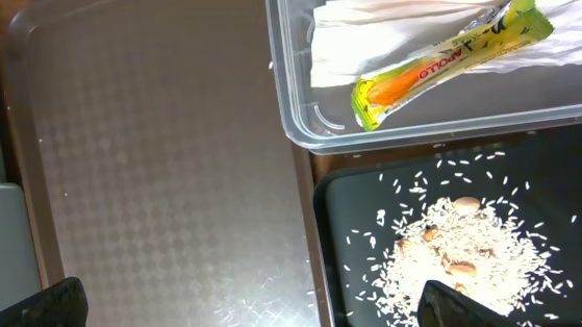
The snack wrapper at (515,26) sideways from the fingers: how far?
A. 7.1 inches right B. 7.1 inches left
A
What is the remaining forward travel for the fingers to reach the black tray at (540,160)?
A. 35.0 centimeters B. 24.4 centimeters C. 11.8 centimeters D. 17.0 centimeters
D
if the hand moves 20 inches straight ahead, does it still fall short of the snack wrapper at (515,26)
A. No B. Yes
A
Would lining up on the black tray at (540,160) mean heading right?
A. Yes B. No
A
